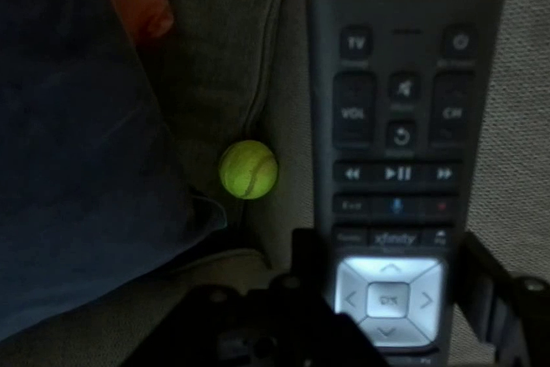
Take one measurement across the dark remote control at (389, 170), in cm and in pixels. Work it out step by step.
Physical span ≈ 4.4 cm
Opposite edges: (314, 170), (473, 170)
Apparent span = 473 − 314 = 159 px
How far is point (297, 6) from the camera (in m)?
0.437
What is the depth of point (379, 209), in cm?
13.9
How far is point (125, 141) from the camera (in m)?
0.295
